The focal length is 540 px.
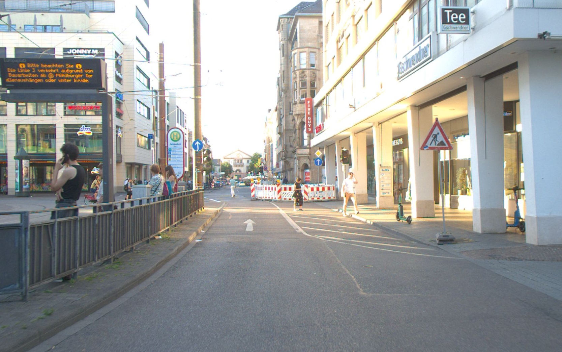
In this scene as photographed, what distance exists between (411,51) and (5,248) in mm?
15071

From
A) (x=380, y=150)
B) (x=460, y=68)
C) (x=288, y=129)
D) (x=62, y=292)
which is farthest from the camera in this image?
(x=288, y=129)

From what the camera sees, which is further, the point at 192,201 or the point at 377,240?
the point at 192,201

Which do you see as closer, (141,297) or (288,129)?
(141,297)

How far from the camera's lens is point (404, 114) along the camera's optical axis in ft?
79.0

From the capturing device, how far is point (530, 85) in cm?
1216

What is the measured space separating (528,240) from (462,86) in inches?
225

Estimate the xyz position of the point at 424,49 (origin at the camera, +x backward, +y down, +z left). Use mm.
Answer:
(-16655, -3715, -4439)

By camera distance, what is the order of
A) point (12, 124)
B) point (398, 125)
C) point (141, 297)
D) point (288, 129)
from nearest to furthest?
point (141, 297)
point (398, 125)
point (12, 124)
point (288, 129)

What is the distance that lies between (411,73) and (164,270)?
1182 cm

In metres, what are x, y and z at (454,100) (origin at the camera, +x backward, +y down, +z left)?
(-19.84, -2.65, -6.41)

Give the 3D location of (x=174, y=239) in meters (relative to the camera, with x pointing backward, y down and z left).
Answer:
(-13.26, 1.45, 2.58)

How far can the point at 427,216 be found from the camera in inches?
828

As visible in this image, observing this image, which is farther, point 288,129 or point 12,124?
point 288,129

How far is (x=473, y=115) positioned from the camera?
15321 millimetres

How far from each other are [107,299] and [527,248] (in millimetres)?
9088

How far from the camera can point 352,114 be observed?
93.0 feet

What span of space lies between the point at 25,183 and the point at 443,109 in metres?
53.9

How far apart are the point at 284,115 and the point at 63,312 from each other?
7461cm

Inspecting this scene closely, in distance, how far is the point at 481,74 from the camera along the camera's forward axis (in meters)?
14.9

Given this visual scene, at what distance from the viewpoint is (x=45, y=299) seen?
641cm

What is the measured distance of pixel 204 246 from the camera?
1293cm

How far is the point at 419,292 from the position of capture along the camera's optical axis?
24.7 feet
